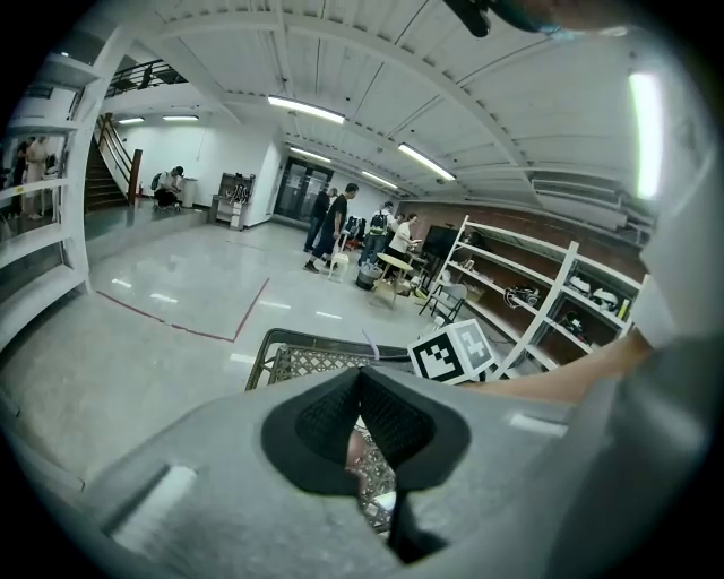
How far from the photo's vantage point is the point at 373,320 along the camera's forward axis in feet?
7.055

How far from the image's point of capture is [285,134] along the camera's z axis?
3.595 m

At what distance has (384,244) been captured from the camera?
3.838 metres

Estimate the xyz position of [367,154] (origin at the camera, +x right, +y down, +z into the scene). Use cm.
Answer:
(15.7, -350.8, 393.8)

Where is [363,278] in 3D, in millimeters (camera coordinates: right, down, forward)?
(42, -104, 2917)

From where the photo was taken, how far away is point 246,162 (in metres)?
3.131

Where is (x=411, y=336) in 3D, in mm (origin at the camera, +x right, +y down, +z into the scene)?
(645, 670, 2110)

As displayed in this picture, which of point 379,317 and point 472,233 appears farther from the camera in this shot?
point 472,233

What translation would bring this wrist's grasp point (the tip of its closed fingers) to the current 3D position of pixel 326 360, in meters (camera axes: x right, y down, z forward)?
(-0.126, 0.202, 0.434)

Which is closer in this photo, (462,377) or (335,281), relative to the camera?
(462,377)

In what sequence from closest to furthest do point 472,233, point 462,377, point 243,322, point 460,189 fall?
point 462,377, point 243,322, point 472,233, point 460,189

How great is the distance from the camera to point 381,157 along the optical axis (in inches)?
152.74

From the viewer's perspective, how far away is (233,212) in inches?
129.32

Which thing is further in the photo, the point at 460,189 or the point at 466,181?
the point at 460,189

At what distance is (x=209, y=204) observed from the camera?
3227 mm

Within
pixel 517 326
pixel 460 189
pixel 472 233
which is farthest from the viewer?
pixel 460 189

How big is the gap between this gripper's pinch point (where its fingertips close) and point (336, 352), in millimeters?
520

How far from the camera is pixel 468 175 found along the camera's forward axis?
287.9 centimetres

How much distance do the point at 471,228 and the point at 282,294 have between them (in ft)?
11.930

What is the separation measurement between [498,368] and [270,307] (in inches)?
113.32

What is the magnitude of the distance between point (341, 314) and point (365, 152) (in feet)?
13.957

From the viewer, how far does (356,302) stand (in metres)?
2.447

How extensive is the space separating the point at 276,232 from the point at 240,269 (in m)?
2.981

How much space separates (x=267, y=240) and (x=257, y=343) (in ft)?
10.458

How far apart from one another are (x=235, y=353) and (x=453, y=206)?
17.014 ft

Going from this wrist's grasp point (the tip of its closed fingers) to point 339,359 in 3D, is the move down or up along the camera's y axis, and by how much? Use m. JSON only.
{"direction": "down", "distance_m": 0.207}

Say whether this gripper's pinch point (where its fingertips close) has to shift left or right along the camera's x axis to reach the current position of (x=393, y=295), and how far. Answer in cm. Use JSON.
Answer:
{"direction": "right", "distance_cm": 59.8}
